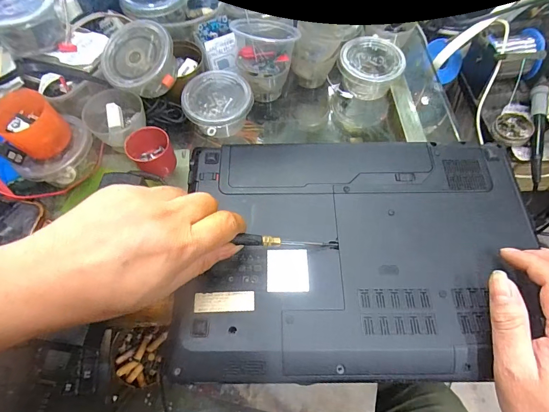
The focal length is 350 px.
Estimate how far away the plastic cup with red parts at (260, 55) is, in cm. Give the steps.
Opposite edges: (265, 18), (265, 102)
Actual size ≈ 10.0 cm
Apparent size = 102 − 18 = 84 px
Depth = focal length × actual size ÷ apparent size = 350 × 10.0 ÷ 84 = 41.7 cm
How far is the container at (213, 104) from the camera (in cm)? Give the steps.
Opposite edges: (181, 103), (253, 103)
Actual size ≈ 8.5 cm
Apparent size = 253 − 181 = 72 px
Depth = focal length × actual size ÷ apparent size = 350 × 8.5 ÷ 72 = 41.3 cm
